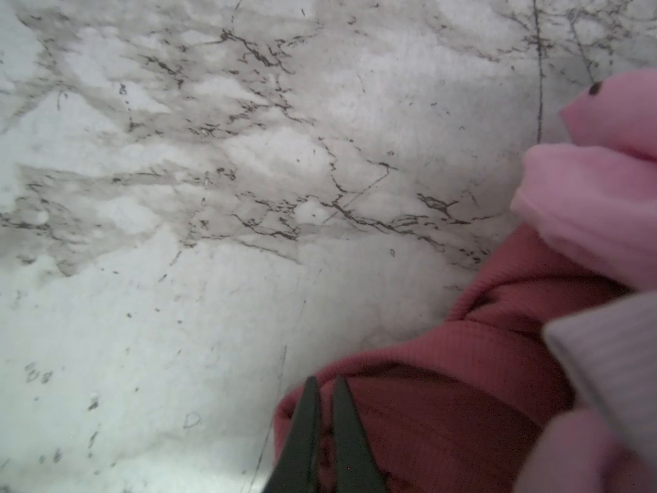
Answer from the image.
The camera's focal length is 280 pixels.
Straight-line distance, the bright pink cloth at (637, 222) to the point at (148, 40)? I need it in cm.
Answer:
17.5 centimetres.
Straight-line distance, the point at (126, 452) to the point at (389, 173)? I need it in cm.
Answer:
13.9 centimetres.
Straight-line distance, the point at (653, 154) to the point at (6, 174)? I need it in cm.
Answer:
22.5 centimetres.
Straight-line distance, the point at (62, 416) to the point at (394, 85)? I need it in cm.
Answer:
17.7 centimetres.
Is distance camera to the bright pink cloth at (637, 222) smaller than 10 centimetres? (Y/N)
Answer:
Y.
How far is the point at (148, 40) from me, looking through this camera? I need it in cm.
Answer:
11.8 centimetres.
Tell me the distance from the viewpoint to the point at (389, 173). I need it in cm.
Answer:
11.6 centimetres.
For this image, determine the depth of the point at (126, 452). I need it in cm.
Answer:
10.1 centimetres.
